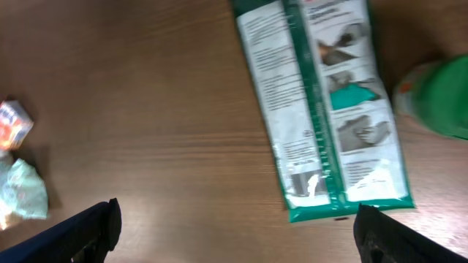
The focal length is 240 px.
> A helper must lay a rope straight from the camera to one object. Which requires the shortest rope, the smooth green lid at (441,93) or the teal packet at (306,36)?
The smooth green lid
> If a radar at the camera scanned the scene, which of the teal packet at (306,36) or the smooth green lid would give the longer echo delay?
The teal packet
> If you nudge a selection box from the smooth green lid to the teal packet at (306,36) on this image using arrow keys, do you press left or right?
Left
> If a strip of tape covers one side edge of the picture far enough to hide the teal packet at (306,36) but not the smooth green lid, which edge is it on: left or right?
Left
